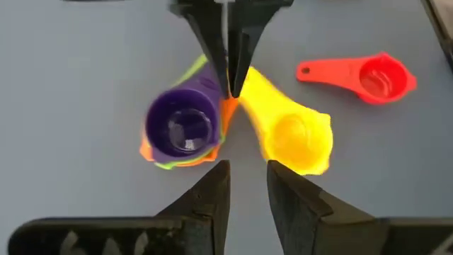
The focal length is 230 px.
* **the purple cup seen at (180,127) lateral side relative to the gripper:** left
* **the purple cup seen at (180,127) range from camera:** 25 centimetres
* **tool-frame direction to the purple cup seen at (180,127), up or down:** down
